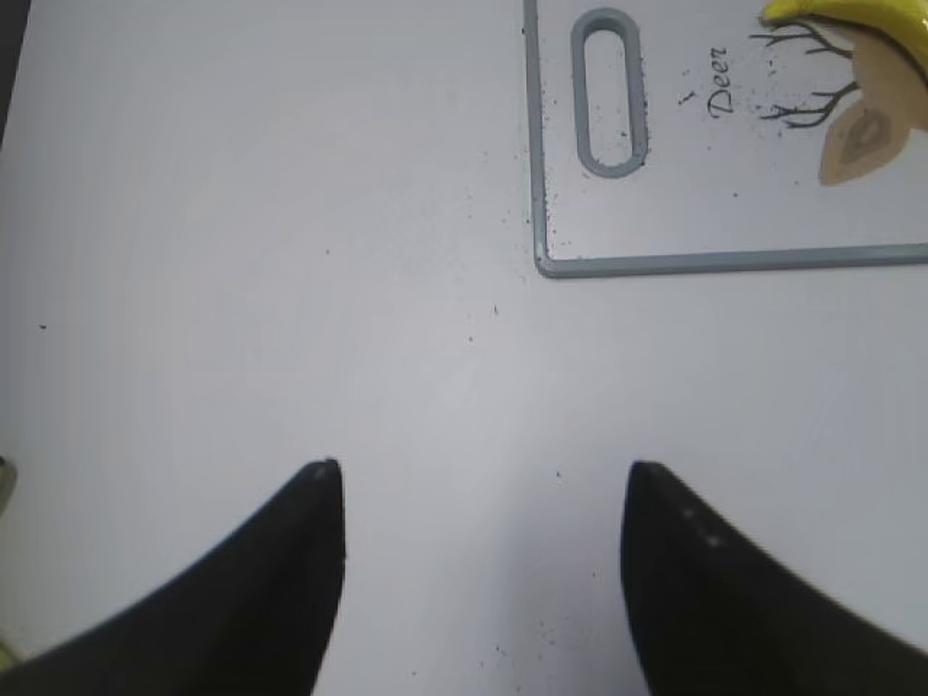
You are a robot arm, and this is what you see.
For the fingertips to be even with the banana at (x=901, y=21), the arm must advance 32.8 cm.
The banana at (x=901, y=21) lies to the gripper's right.
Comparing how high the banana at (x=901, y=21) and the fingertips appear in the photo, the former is higher.
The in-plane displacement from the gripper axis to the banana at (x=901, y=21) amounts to 23.4 cm right and 9.2 cm up.
